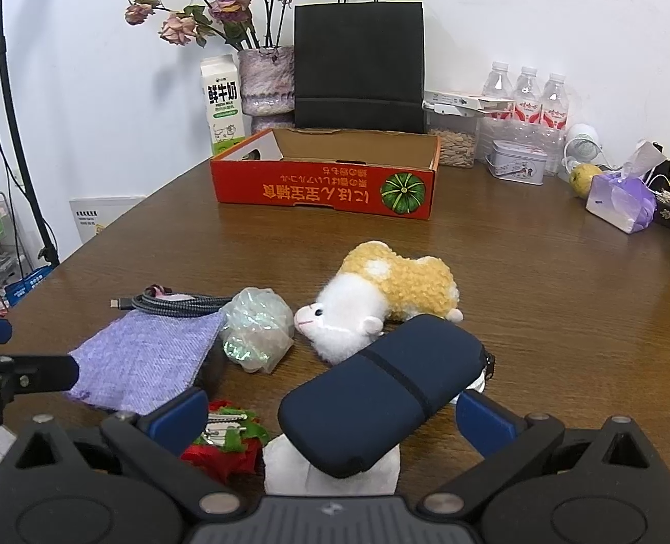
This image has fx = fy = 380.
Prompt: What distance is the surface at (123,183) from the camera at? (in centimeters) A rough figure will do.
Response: Approximately 108 centimeters.

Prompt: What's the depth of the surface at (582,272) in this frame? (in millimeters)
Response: Approximately 396 millimeters.

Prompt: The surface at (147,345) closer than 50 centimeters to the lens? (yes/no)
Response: Yes.

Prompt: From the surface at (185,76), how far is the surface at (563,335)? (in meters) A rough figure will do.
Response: Approximately 0.99 meters.

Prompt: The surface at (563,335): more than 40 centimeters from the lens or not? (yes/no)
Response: No.

